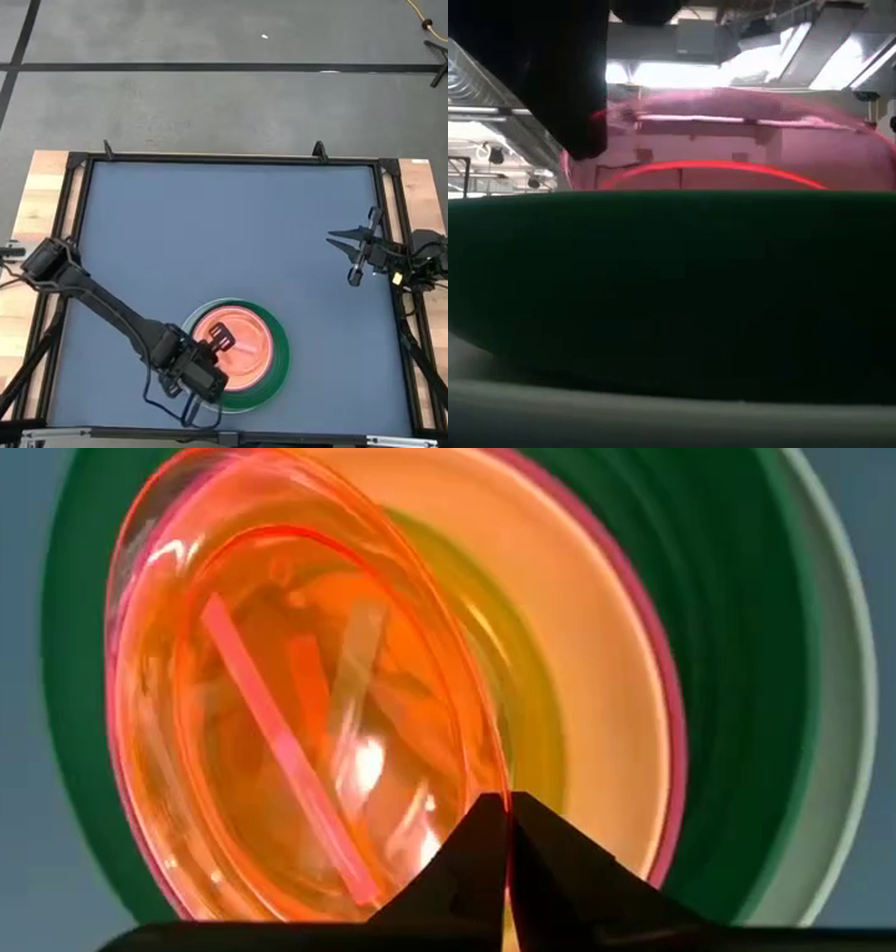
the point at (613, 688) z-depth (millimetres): 138
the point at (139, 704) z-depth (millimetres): 160
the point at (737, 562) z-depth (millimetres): 129
